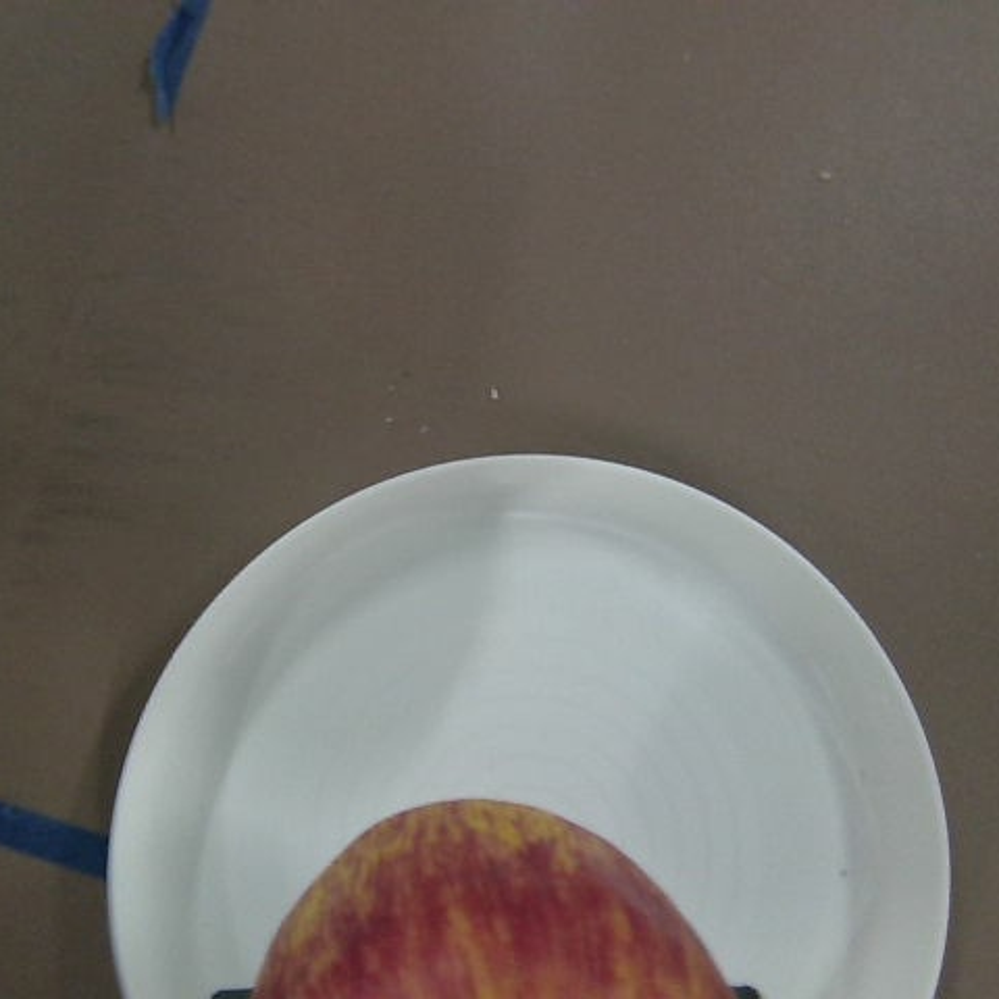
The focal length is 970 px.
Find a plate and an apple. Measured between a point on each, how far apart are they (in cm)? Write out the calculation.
Plate: at (581, 627), depth ≈ 23.6 cm
Apple: at (488, 906), depth ≈ 14.5 cm
Offset across the image ≈ 4.2 cm
Depth offset = 23.6 - 14.5 = 9.1 cm
Straight-line distance = √(offset across the image² + depth offset²) = √(4.2² + 9.1²) = 10.0 cm
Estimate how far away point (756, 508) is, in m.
0.245
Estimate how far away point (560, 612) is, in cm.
23.6
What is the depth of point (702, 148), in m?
0.254
